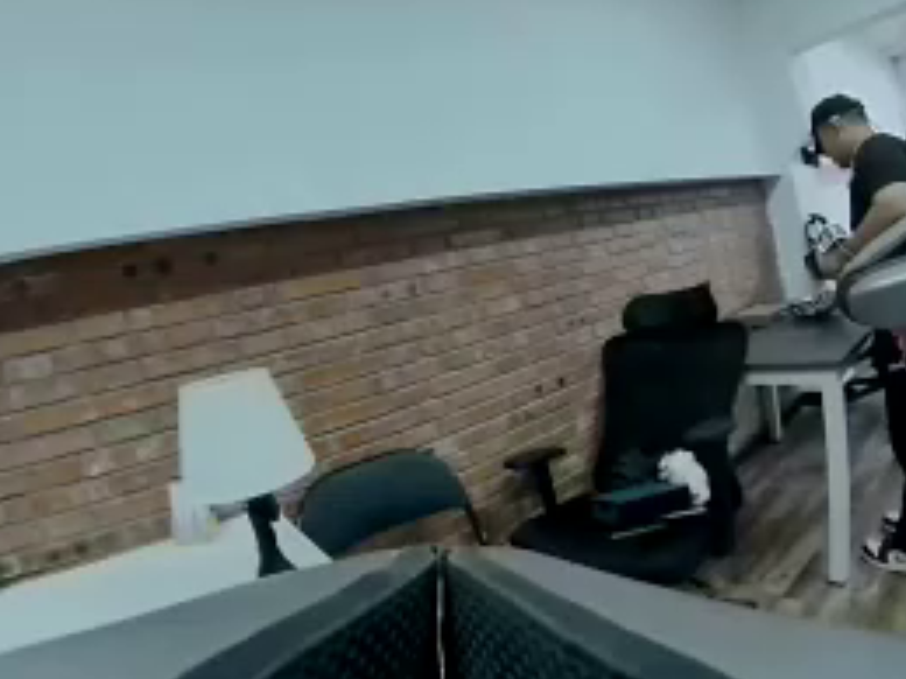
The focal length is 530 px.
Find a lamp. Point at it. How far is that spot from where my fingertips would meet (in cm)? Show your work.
Where the fingertips would meet: pixel (459, 536), depth: about 11.0 cm
Lamp: pixel (243, 446), depth: about 73.0 cm
Forward = object depth - fingertip depth = 73.0 - 11.0 = 62.0 cm
Right of the fingertips: about -26.9 cm
Down from the fingertips: about 16.9 cm
Straight-line distance = sqrt(forward^2 + right^2 + down^2) = sqrt(62.0^2 + (-26.9)^2 + 16.9^2) = 69.7 cm
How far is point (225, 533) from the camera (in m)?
1.074
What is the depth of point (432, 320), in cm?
151.2
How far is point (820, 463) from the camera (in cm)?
203.9
